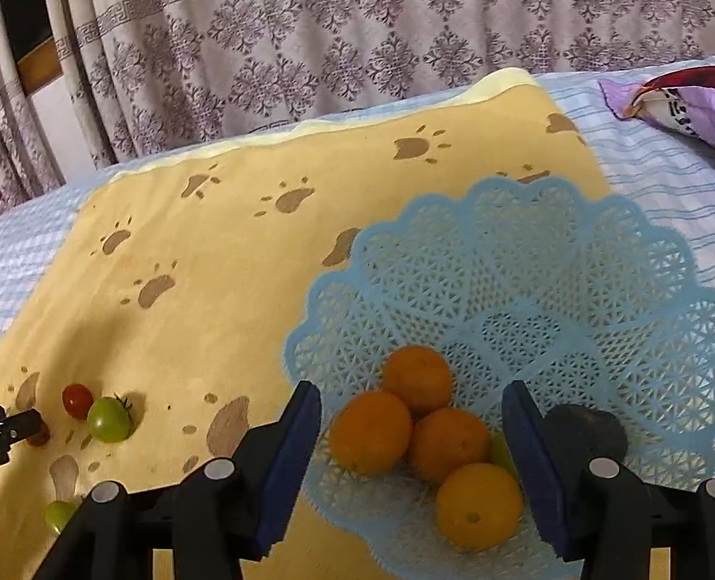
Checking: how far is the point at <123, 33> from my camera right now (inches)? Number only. 23
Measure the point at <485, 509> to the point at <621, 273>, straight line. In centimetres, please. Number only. 15
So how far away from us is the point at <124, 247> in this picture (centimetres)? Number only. 42
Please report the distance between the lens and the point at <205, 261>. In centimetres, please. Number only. 36
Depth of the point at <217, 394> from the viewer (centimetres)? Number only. 25
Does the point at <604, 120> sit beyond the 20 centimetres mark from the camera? yes
